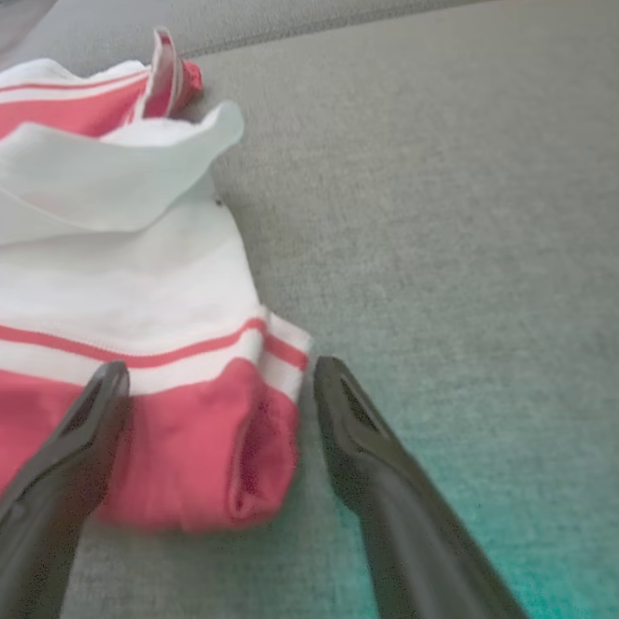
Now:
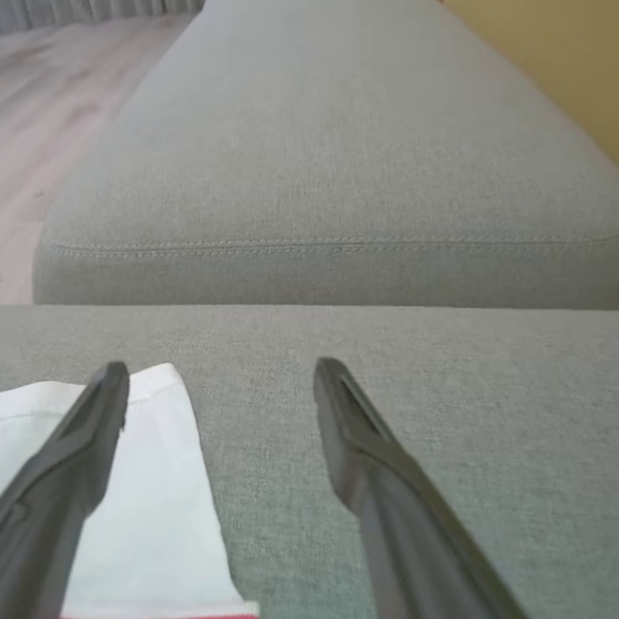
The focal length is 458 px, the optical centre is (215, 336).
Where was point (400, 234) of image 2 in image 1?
[292, 25]
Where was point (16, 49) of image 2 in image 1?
out of view
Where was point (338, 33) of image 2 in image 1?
out of view
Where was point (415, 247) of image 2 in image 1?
[306, 33]
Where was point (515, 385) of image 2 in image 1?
[356, 28]
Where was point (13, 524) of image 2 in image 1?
on the gripper
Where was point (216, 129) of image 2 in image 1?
out of view
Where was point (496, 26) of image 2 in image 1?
out of view
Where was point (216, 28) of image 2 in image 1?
out of view
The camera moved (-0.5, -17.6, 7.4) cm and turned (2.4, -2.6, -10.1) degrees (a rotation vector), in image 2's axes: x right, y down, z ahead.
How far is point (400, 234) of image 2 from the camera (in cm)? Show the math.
In image 1: (292, 25)
Lens distortion: small
Corrected for the turn = (292, 25) rotated by (-2.4, 2.6, 10.1) degrees = (362, 69)
Parallax in y = 69 - 234 = -165 px
Pixels from centre = 69 - 336 = -267 px
Depth = (focal length × move down - pixels from centre × move ahead) / parallax = (458 × (-17.6) - (-267) × 7.4) / (-165) = (-8060.8 - (-1975.8)) / (-165) = -6085 / (-165) = 36.9 cm
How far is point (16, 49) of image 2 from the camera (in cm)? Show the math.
In image 1: out of view, so can't triangulate
Depth ≈ 271.9 cm
